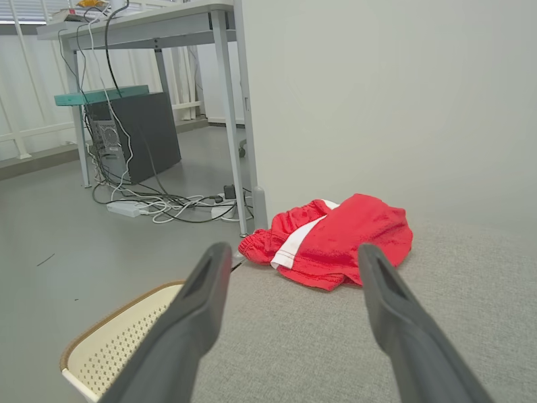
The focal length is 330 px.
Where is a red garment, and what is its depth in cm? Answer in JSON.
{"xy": [316, 235], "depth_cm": 39.4}
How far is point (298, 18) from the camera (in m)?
0.761
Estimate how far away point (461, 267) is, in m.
0.371
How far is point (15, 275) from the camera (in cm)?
119.6
